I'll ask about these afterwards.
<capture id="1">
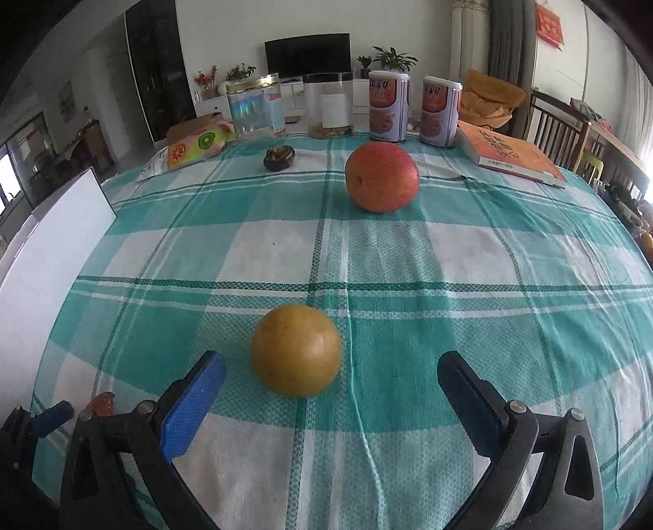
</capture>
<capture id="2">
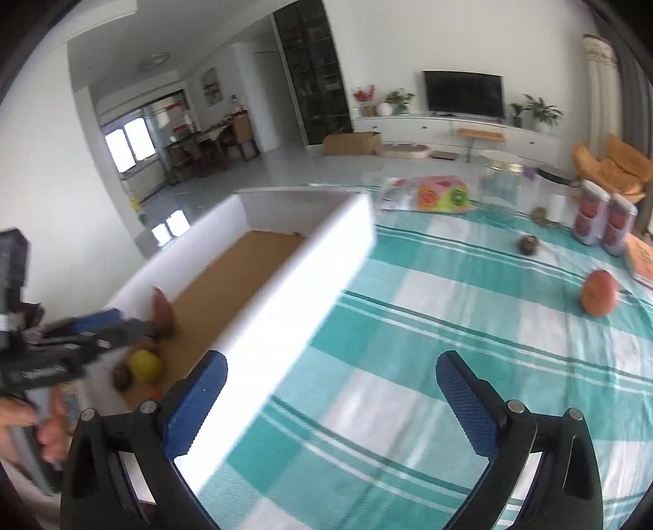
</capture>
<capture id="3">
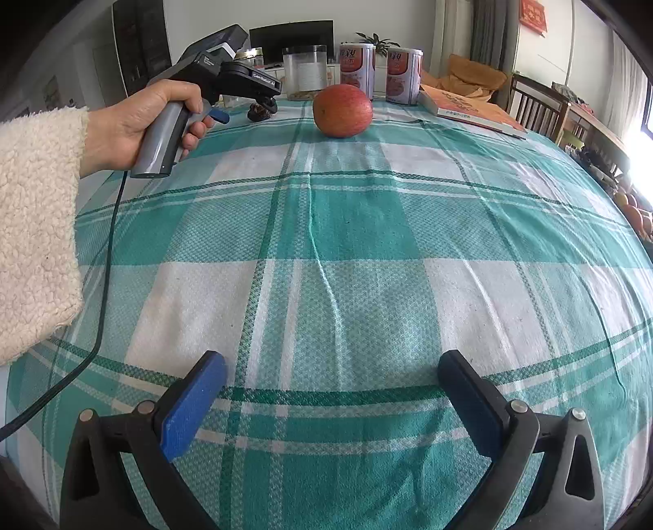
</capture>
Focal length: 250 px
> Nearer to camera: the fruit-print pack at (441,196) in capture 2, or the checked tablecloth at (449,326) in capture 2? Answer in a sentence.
Between the fruit-print pack at (441,196) in capture 2 and the checked tablecloth at (449,326) in capture 2, the lens is nearest to the checked tablecloth.
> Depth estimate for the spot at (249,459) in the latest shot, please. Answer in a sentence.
As far as I can tell, the spot at (249,459) in the latest shot is 8.2 centimetres from the camera.
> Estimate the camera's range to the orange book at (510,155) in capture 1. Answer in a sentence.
Measured from the camera, the orange book at (510,155) in capture 1 is 29.5 centimetres away.
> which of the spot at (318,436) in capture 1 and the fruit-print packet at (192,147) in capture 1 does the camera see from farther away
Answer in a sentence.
Between the fruit-print packet at (192,147) in capture 1 and the spot at (318,436) in capture 1, the one that lies farther from the camera is the fruit-print packet at (192,147) in capture 1.
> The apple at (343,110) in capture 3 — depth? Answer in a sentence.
The distance from the camera to the apple at (343,110) in capture 3 comes out to 21.8 centimetres.
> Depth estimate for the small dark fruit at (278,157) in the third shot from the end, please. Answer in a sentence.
The camera sees the small dark fruit at (278,157) in the third shot from the end at a depth of 28.9 centimetres.
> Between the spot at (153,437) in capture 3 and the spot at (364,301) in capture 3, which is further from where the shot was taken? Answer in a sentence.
Looking at the spot at (364,301) in capture 3 and the spot at (153,437) in capture 3, the one further back is the spot at (364,301) in capture 3.
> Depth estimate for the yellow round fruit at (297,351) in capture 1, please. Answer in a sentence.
The distance from the camera to the yellow round fruit at (297,351) in capture 1 comes out to 10.7 centimetres.
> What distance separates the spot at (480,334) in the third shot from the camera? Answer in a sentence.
The picture puts the spot at (480,334) in the third shot at a depth of 11.5 centimetres.
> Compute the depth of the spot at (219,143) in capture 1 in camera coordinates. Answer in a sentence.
The distance from the camera to the spot at (219,143) in capture 1 is 34.7 centimetres.
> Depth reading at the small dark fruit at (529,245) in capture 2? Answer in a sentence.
The picture puts the small dark fruit at (529,245) in capture 2 at a depth of 31.5 centimetres.
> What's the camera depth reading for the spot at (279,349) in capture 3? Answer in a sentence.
The spot at (279,349) in capture 3 is at a depth of 11.5 centimetres.
